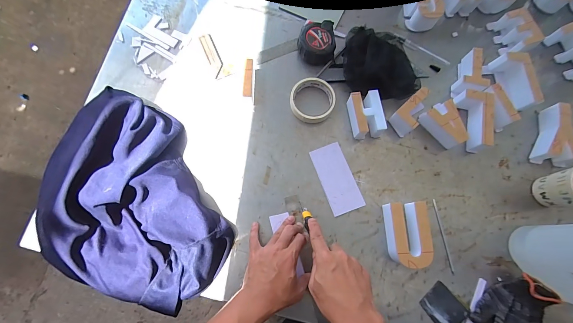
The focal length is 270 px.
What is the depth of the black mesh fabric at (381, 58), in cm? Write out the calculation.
Edges: (345, 78), (420, 78)
Real size ≈ 15.3 cm
Apparent size = 420 − 345 = 75 px
Distance from the camera = focal length × real size ÷ apparent size = 270 × 15.3 ÷ 75 = 55.1 cm
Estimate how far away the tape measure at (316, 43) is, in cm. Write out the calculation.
Edges: (316, 21), (316, 66)
Real size ≈ 9.3 cm
Apparent size = 66 − 21 = 45 px
Distance from the camera = focal length × real size ÷ apparent size = 270 × 9.3 ÷ 45 = 55.8 cm
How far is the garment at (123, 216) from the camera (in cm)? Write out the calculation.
Edges: (50, 156), (227, 256)
Real size ≈ 35.3 cm
Apparent size = √((227 − 50)² + (256 − 156)²) = 203 px
Distance from the camera = focal length × real size ÷ apparent size = 270 × 35.3 ÷ 203 = 47.0 cm
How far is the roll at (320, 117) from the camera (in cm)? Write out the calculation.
Edges: (313, 77), (313, 123)
Real size ≈ 9.4 cm
Apparent size = 123 − 77 = 46 px
Distance from the camera = focal length × real size ÷ apparent size = 270 × 9.4 ÷ 46 = 55.2 cm
